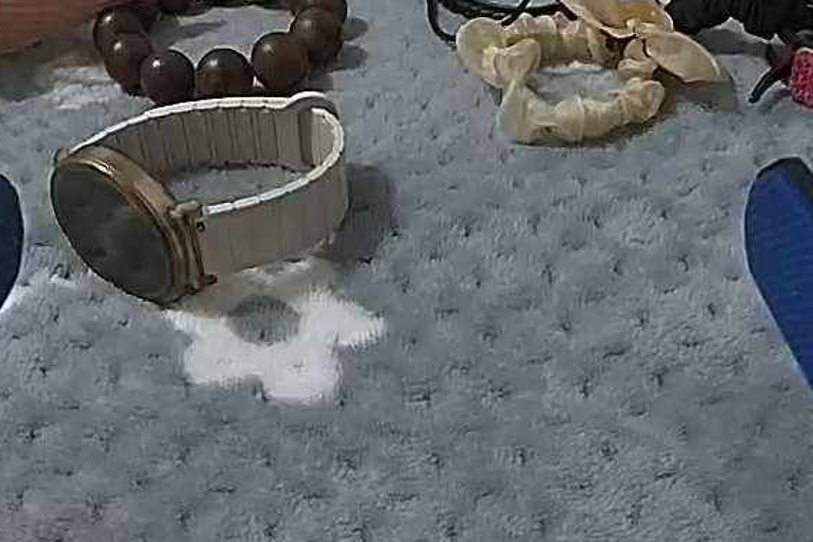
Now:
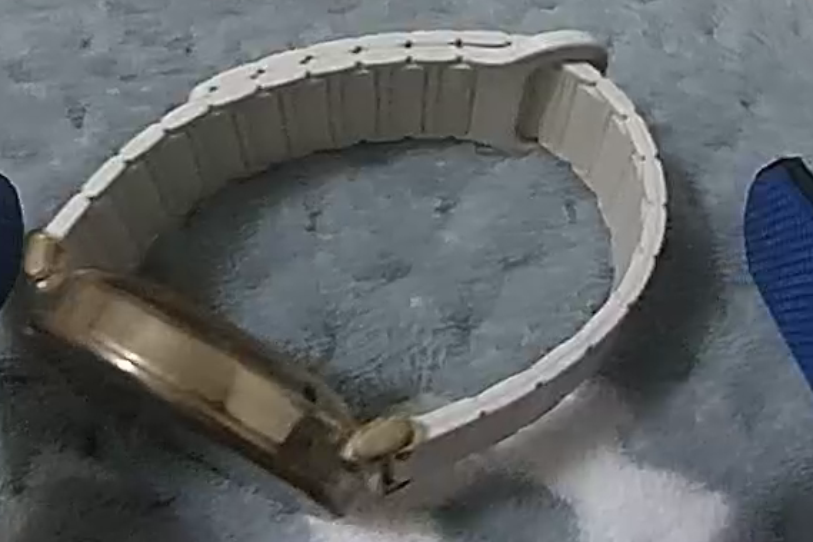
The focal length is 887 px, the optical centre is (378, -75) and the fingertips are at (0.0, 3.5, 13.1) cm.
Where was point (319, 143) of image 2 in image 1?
[204, 159]
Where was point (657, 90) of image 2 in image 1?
[391, 156]
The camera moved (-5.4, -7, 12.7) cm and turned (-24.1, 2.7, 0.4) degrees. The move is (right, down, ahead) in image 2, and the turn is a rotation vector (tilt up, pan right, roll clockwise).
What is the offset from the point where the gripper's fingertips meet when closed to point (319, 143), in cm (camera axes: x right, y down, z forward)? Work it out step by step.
Match in image 1: (204, 159)
Lens distortion: small
Without the rotation = (204, 159) rotated by (24.1, -2.7, -0.4) degrees = (164, -219)
Parallax in y = -219 - 143 = -362 px
Pixels from centre = -219 - (-75) = -144 px
Depth = (focal length * move down - pixels from centre * move ahead) / parallax = (887 * (-7) - (-144) * 12.7) / (-362) = (-6209 - (-1828.8)) / (-362) = -4380.2 / (-362) = 12.1 cm
Right of the camera = (x - centre x) * depth / focal length = (319 - 378) * 12.1 / 887 = -0.8 cm
Down from the camera = (y - centre y) * depth / focal length = (143 - (-75)) * 12.1 / 887 = 3.0 cm
Offset = (right, down, depth) - fingertips = (-0.8, 3.0, 12.1) - (0.0, 3.5, 13.1) = (-0.8, -0.5, -1.0) cm
Between the fingers? yes
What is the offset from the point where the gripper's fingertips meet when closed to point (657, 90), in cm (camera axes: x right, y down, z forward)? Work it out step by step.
Match in image 1: (391, 156)
Lens distortion: small
Without the rotation = (391, 156) rotated by (24.1, -2.7, -0.4) degrees = (349, -223)
Parallax in y = -223 - 90 = -313 px
Pixels from centre = -223 - (-75) = -148 px
Depth = (focal length * move down - pixels from centre * move ahead) / parallax = (887 * (-7) - (-148) * 12.7) / (-313) = (-6209 - (-1879.6)) / (-313) = -4329.4 / (-313) = 13.8 cm
Right of the camera: about 4.6 cm
Down from the camera: about 2.7 cm
Offset = (right, down, depth) - fingertips = (4.6, 2.7, 13.8) - (0.0, 3.5, 13.1) = (4.6, -0.8, 0.7) cm
Between the fingers? maybe
